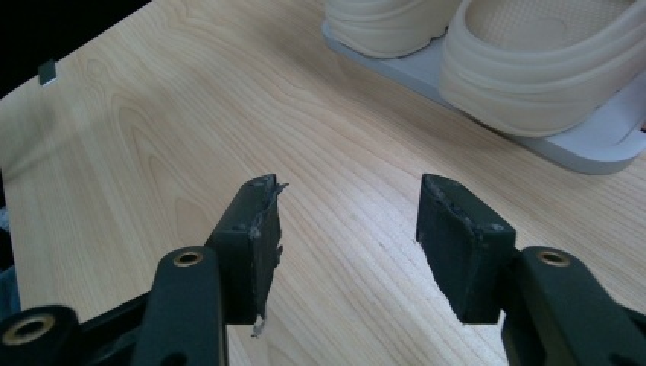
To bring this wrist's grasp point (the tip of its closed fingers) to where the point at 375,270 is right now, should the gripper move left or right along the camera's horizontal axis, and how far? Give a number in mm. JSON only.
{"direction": "right", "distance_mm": 20}

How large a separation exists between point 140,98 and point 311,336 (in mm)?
281

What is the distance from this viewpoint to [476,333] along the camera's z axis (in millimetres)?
153

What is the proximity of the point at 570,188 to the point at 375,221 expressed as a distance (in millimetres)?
106

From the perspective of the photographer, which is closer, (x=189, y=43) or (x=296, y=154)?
(x=296, y=154)

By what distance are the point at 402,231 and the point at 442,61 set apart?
0.099 m

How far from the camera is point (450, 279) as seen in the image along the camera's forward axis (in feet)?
0.273

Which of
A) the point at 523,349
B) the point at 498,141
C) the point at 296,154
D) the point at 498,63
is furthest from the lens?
the point at 296,154

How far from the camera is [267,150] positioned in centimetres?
24.6

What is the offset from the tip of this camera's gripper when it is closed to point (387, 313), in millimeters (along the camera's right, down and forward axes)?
(24, 60, 55)

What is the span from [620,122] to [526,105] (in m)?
0.061

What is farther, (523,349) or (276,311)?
(276,311)

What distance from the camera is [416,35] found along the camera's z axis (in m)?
0.235

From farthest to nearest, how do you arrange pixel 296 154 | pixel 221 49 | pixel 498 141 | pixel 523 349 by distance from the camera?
pixel 221 49, pixel 296 154, pixel 498 141, pixel 523 349

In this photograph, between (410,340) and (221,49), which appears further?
(221,49)

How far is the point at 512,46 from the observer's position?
18.6cm

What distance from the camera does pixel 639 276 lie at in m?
0.149

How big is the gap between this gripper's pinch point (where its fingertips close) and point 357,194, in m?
0.096

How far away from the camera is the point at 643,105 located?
179 mm

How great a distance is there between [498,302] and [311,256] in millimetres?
129

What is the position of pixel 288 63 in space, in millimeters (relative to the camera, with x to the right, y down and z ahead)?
(-30, -105, 293)

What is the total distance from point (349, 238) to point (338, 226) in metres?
0.010

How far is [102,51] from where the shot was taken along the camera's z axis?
1.294 ft

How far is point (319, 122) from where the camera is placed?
0.247 metres

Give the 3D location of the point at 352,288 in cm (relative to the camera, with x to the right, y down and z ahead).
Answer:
(1.6, 5.7, 17.8)

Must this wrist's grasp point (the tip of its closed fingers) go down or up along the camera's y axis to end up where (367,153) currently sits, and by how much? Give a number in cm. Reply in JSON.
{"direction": "up", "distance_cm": 2.6}

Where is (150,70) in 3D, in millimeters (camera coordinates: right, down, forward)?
(-180, -117, 344)
